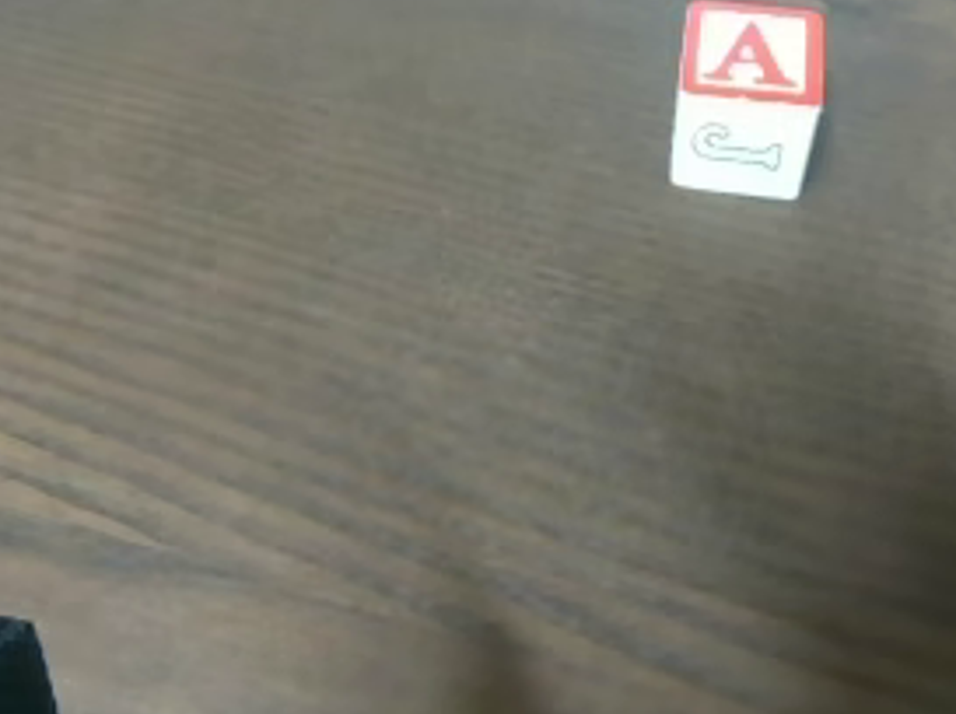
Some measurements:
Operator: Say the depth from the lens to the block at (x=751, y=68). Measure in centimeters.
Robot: 24.0
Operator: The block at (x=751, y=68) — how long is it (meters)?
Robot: 0.042
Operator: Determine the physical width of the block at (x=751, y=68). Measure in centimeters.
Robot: 3.0
